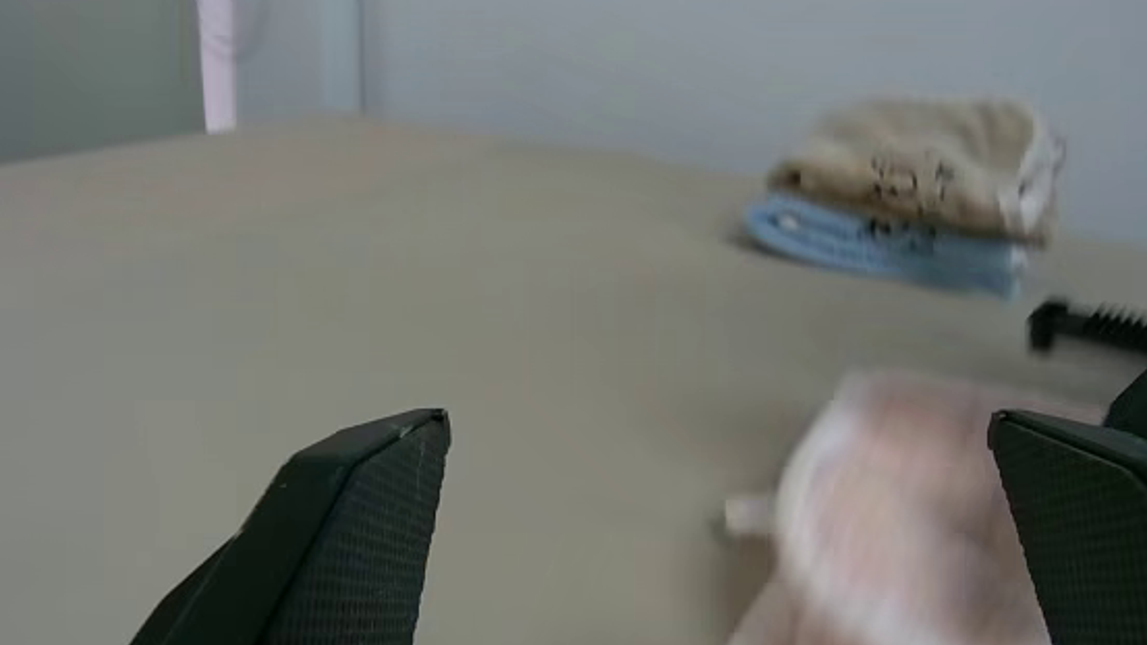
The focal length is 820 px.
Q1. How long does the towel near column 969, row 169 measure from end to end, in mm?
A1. 133 mm

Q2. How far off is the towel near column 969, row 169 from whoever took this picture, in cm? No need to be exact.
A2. 43 cm

